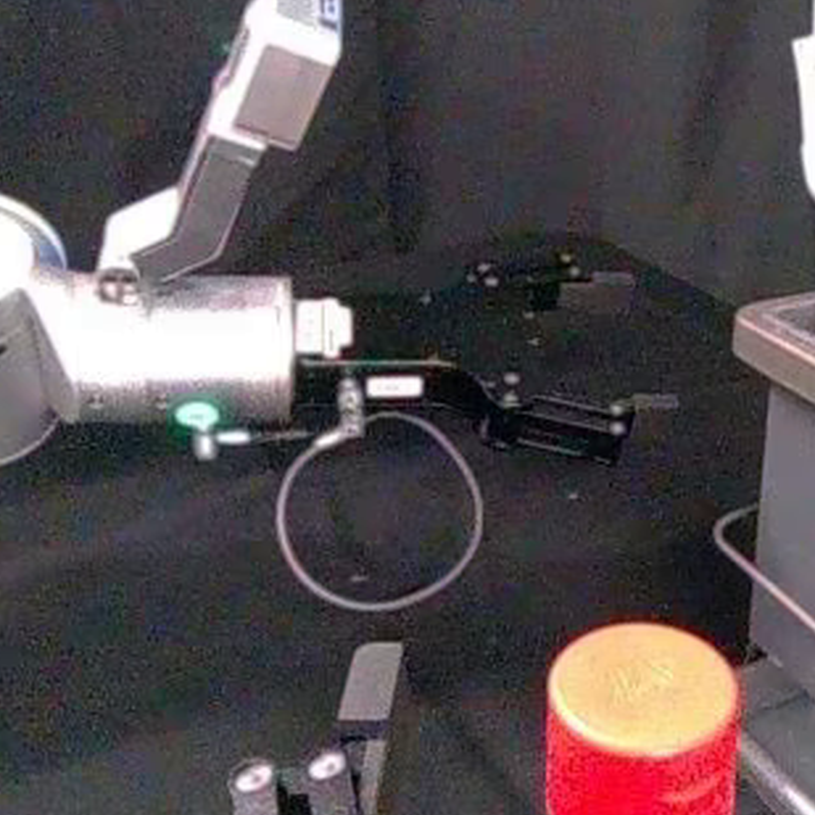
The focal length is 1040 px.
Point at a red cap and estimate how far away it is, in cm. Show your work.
Position in the image: (642, 697)
Endpoints: (546, 741), (733, 750)
Size in pixels = sqrt((733 - 546)^2 + (750 - 741)^2) = 187 px
Actual size ≈ 2.7 cm
Distance from the camera = focal length * actual size / size in pixels = 1040 * 2.7 / 187 = 15.0 cm
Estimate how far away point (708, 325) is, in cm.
74.0
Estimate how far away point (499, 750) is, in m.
0.367
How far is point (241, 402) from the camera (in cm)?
39.0
